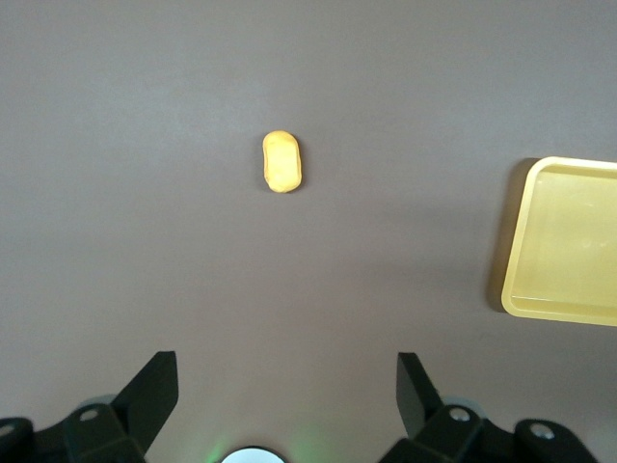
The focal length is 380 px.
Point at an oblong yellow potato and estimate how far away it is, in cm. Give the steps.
Position in the image: (281, 151)
Opposite edges: (281, 130), (283, 192)
Apparent span = sqrt((283 - 281)^2 + (192 - 130)^2) = 62 px
True span ≈ 9.0 cm
Depth = focal length * true span / apparent span = 380 * 9.0 / 62 = 55.2 cm
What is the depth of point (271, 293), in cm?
63.7
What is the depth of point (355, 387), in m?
0.663
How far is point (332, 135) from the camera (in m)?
0.590
